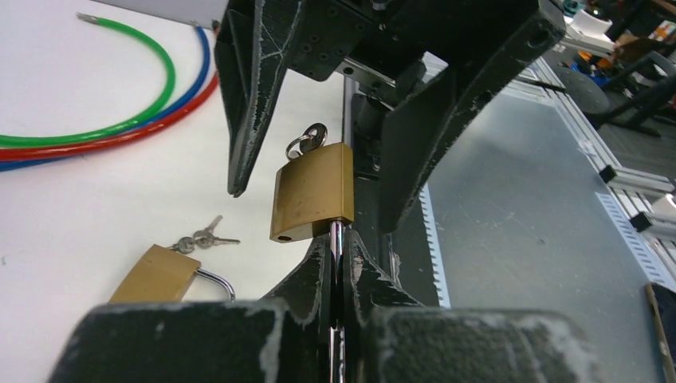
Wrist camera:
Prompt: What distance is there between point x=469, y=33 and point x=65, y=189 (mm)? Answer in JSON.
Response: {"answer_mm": 418}

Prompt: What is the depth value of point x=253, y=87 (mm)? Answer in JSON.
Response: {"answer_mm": 131}

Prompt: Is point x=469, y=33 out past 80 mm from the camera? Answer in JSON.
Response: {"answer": true}

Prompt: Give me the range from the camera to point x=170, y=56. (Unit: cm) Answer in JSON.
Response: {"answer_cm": 56.3}

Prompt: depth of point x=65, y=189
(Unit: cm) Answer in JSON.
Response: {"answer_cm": 36.5}

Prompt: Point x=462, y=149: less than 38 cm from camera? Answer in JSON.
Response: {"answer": false}

